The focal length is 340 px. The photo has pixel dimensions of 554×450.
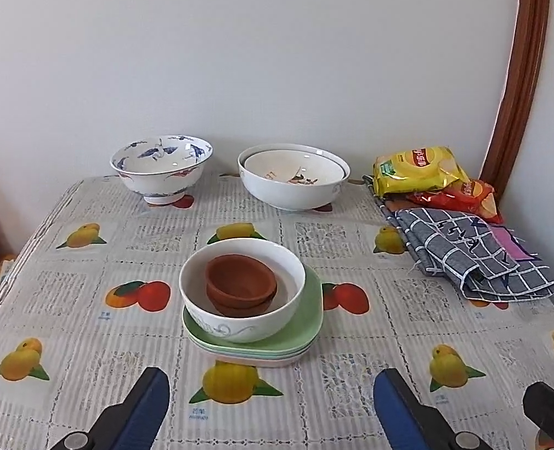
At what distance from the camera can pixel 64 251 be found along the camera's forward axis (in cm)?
43.9

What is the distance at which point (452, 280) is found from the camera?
0.452 m

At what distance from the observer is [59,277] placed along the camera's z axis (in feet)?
1.287

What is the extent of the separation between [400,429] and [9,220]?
927mm

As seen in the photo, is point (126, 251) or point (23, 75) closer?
point (126, 251)

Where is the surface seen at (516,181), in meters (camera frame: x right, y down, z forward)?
(0.584, -0.135, 0.677)

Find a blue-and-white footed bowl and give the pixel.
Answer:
(162, 172)

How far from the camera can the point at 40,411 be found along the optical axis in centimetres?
23.1

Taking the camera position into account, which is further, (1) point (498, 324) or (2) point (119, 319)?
(1) point (498, 324)

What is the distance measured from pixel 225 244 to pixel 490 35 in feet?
2.473

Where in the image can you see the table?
(3, 414)

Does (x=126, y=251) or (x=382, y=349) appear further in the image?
(x=126, y=251)

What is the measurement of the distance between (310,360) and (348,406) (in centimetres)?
6.5

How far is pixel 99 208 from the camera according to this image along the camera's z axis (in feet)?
1.795

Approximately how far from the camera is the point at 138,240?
0.472m

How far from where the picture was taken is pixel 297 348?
290 mm

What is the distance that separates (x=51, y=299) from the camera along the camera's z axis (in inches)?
14.09

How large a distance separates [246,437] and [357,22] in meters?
0.693

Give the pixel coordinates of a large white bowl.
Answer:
(294, 183)

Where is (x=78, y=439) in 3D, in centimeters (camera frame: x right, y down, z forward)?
(-5.3, 5.3, 6.4)
